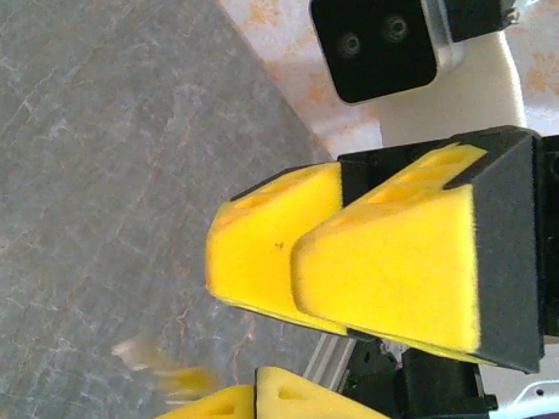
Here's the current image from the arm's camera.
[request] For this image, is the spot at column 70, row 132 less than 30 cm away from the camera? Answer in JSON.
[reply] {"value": false}
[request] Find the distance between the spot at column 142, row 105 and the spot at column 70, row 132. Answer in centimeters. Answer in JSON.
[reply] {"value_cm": 9.5}
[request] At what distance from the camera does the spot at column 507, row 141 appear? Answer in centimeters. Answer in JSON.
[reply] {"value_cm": 12.1}
